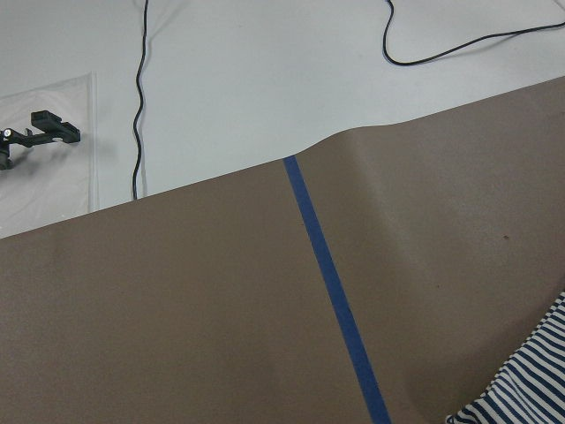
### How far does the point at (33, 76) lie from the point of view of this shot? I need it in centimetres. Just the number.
58.0

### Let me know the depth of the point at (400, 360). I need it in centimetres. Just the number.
24.8

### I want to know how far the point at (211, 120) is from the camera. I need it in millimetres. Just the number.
502

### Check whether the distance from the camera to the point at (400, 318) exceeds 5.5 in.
Yes

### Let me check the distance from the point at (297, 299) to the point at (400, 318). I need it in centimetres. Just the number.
6.6

